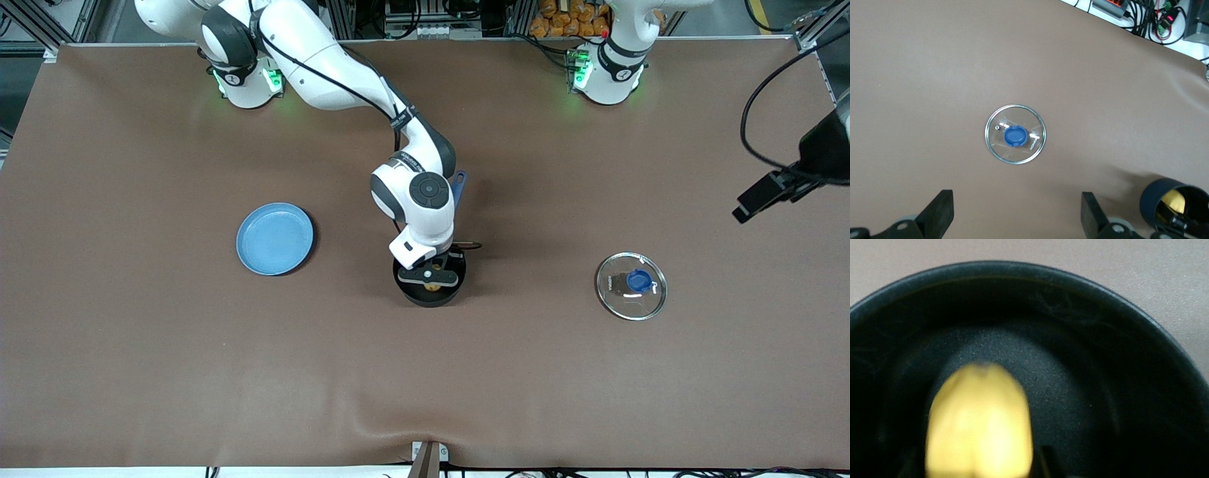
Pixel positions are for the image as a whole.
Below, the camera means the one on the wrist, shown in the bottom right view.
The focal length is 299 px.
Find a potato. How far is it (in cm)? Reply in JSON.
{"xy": [977, 433], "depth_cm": 12.7}
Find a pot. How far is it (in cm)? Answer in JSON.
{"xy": [1104, 357], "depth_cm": 16.7}
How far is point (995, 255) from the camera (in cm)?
18.7
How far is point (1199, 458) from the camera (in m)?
0.113
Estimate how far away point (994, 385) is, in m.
0.137
